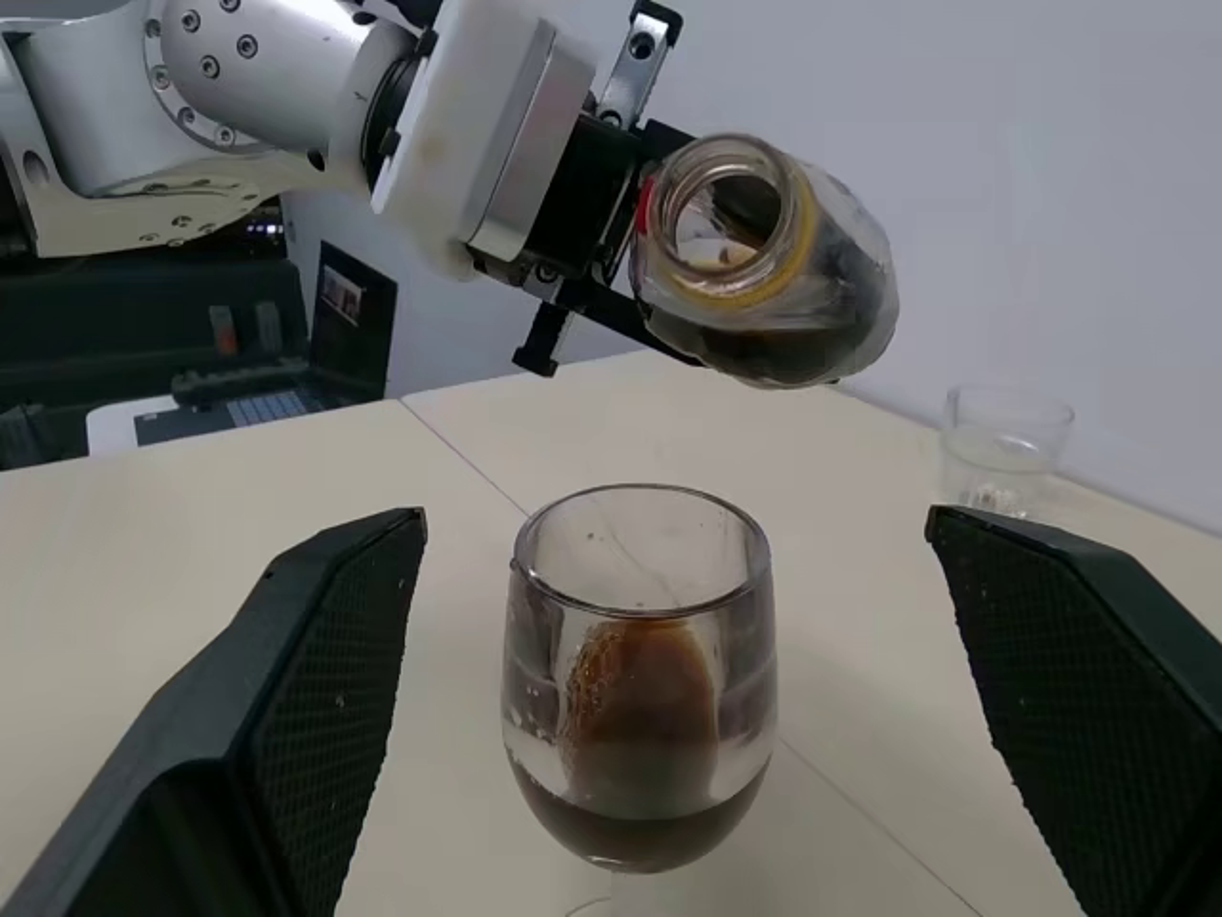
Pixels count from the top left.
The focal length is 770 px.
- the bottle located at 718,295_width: 4.4 centimetres
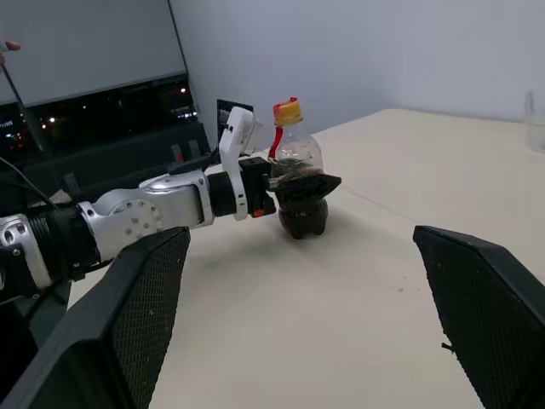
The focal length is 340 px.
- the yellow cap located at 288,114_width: 3.0 centimetres
